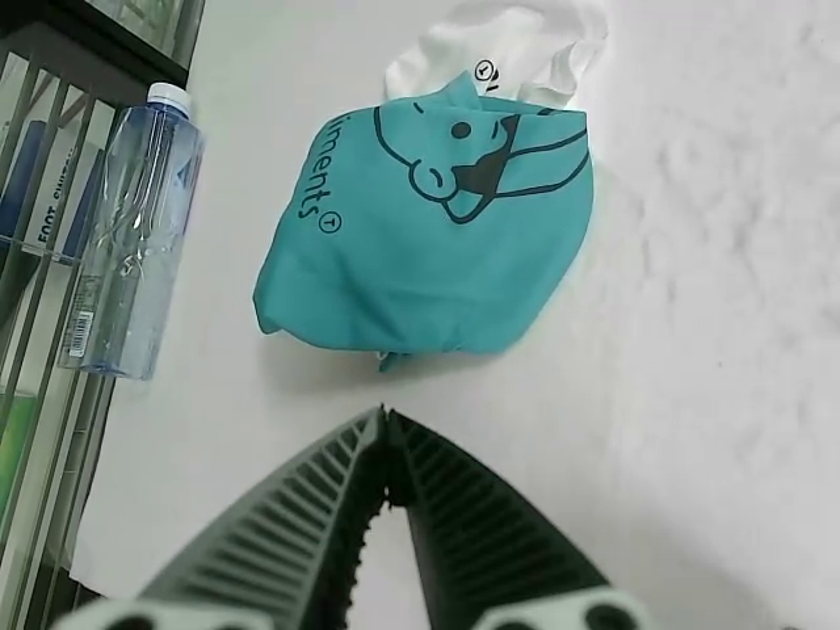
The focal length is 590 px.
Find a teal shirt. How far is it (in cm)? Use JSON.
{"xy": [433, 248], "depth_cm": 29.4}
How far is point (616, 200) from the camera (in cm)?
29.3
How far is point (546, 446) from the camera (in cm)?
28.1
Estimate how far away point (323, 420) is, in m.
0.358
